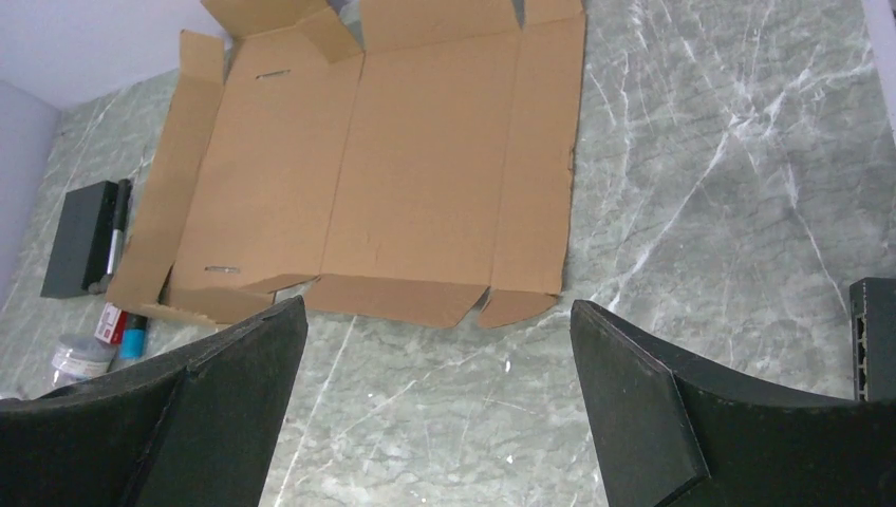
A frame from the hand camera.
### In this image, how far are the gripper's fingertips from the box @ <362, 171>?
353 millimetres.

